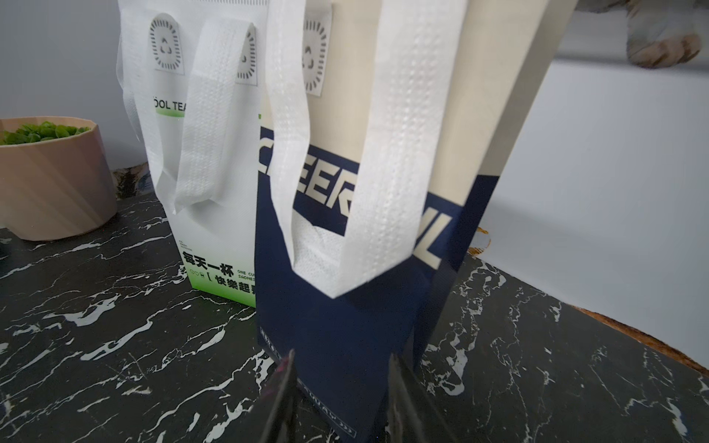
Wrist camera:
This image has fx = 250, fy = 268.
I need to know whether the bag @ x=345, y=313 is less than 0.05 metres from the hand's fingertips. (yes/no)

yes

